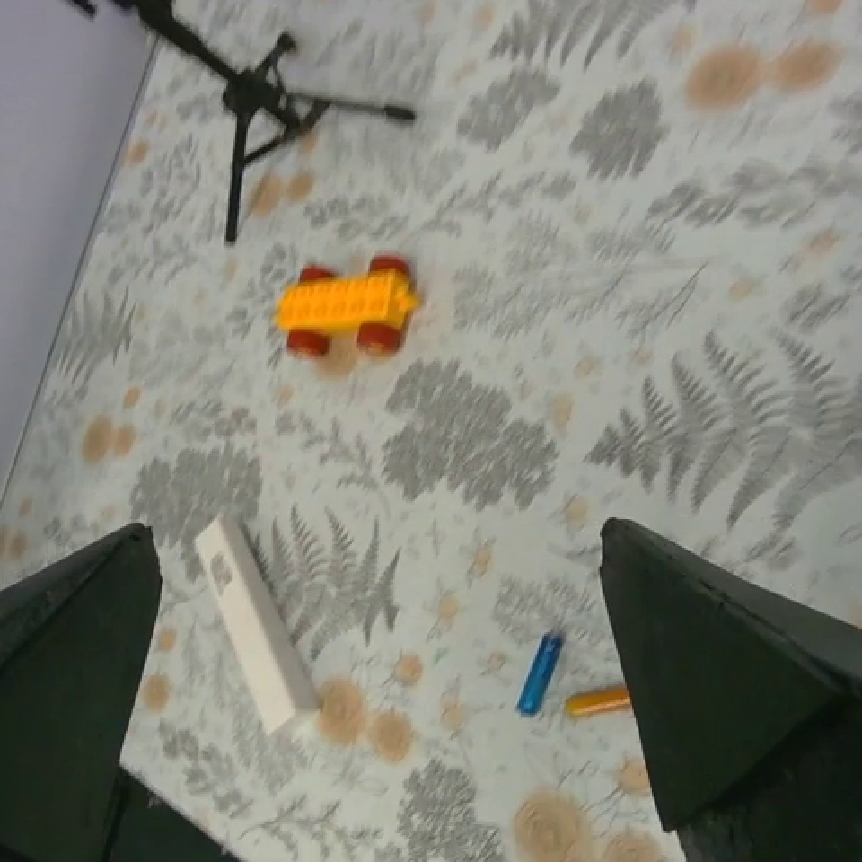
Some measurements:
1. If we keep only the pixel columns to the right of the orange battery at 586,708's center, is the orange toy car's center kept?
no
2. If the wrist camera were aimed at the orange toy car, which way should it pan to aim at the orange battery at 586,708, right or left?
right
3. If this image were rotated 180 degrees, which side of the gripper would the blue battery at 548,650 be on, right or left?
left
